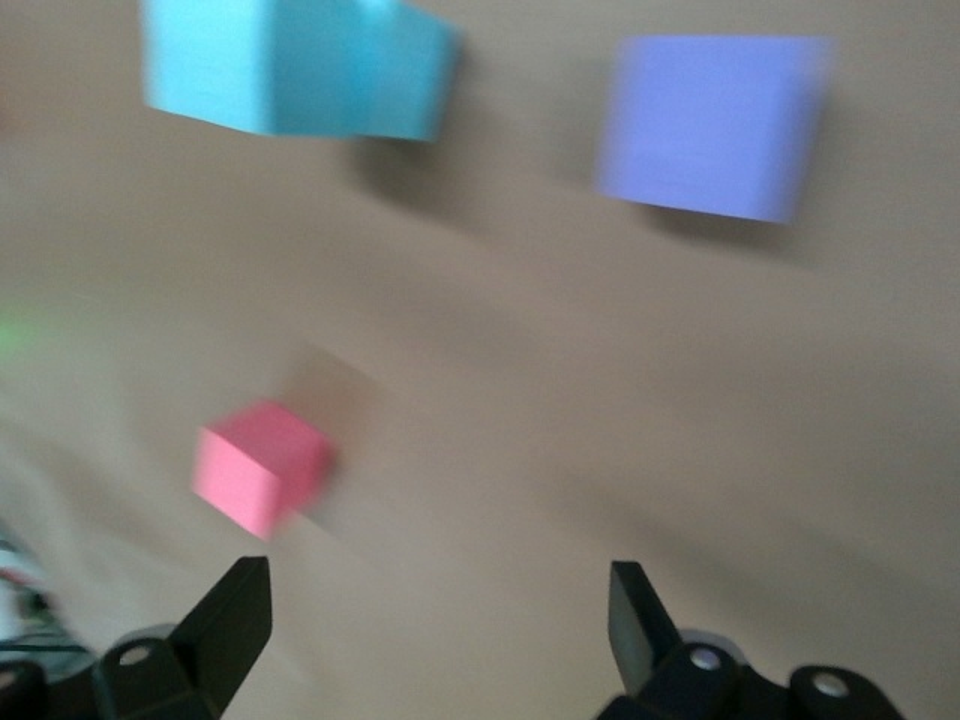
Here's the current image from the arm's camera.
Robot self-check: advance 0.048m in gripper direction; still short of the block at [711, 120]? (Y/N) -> Y
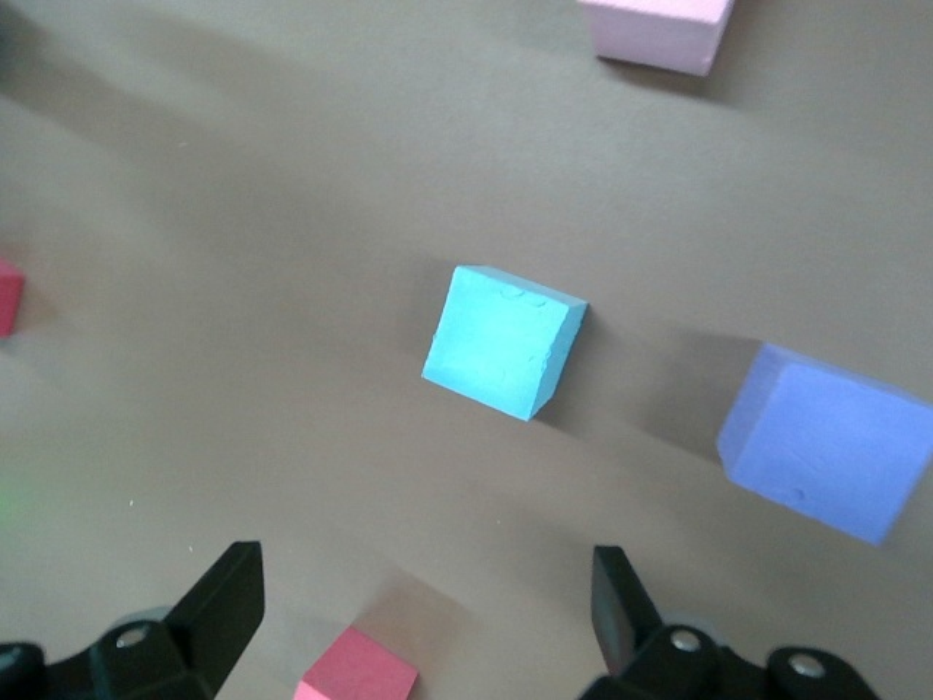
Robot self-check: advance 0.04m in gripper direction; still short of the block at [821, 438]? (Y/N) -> Y
